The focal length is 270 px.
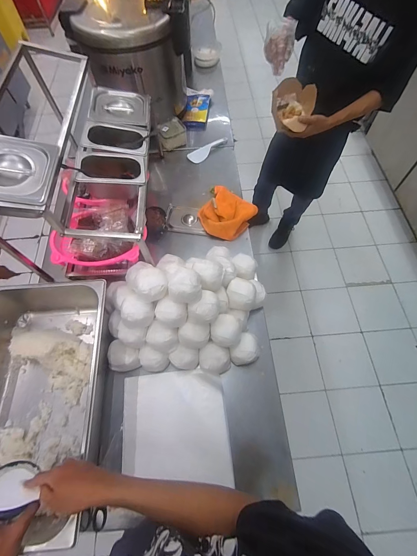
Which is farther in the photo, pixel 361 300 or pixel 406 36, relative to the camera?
pixel 361 300

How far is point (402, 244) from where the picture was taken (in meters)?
1.799

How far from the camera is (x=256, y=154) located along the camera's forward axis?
2363 mm

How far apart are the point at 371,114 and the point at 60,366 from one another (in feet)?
9.116

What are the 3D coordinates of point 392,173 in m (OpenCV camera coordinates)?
(1.335, -0.758, 1.951)

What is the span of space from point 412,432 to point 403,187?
151.0 centimetres

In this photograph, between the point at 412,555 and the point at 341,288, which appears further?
the point at 341,288

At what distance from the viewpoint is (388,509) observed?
1208 mm

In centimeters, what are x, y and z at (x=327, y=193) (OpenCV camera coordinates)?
(94.4, -67.2, 213.1)

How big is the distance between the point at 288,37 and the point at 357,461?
69.33 inches

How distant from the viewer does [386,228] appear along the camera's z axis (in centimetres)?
193.6

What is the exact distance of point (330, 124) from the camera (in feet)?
2.962

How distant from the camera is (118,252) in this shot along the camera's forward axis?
0.815m

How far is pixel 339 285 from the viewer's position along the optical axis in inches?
69.01

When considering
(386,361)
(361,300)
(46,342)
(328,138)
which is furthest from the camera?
(361,300)

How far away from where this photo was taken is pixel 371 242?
189.5 cm

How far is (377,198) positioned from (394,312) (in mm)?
956

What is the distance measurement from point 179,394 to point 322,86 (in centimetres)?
118.1

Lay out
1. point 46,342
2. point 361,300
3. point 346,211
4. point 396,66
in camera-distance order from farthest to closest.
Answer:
point 346,211
point 361,300
point 396,66
point 46,342

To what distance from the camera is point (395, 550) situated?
1.151 meters

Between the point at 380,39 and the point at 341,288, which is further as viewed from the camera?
the point at 341,288

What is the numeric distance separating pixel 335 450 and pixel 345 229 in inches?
55.59

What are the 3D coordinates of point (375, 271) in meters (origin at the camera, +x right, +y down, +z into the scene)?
(1.105, -0.043, 1.774)
